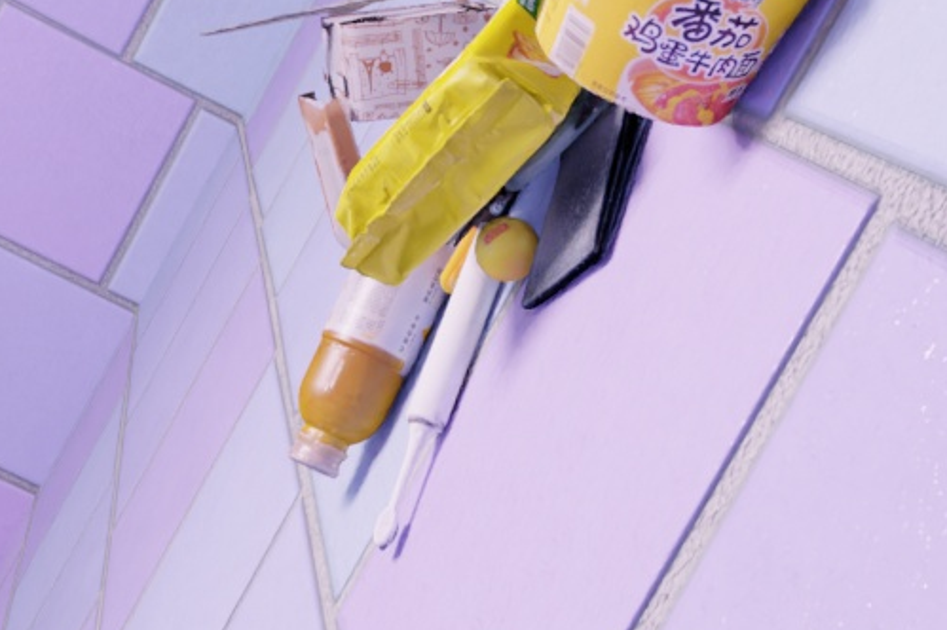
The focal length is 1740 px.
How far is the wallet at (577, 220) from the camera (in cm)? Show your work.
Edge pixels: (604, 106), (544, 305)
Real size ≈ 12.1 cm
Apparent size = √((604 - 544)² + (305 - 106)²) = 208 px
Distance from the camera = focal length · real size / apparent size = 1740 · 12.1 / 208 = 101.2 cm
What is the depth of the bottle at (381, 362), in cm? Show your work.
Edge pixels: (441, 247), (334, 476)
Real size ≈ 17.6 cm
Apparent size = √((441 - 334)² + (476 - 247)²) = 253 px
Distance from the camera = focal length · real size / apparent size = 1740 · 17.6 / 253 = 121.0 cm
